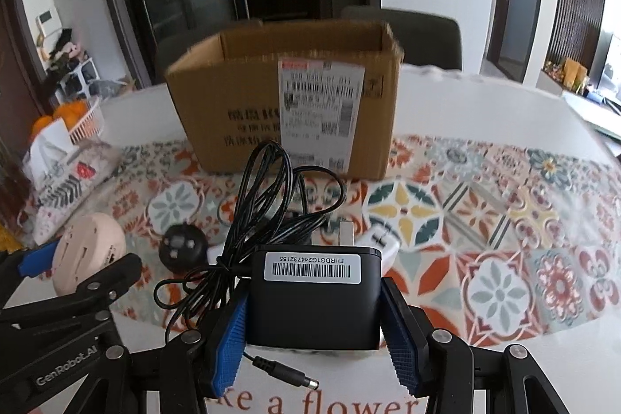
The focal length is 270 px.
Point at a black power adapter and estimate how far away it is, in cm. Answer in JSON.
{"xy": [312, 297], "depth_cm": 9.9}
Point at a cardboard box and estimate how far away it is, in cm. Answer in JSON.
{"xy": [224, 87], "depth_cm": 23.5}
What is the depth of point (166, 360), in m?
0.061
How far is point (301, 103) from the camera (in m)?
0.242
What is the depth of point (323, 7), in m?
1.265
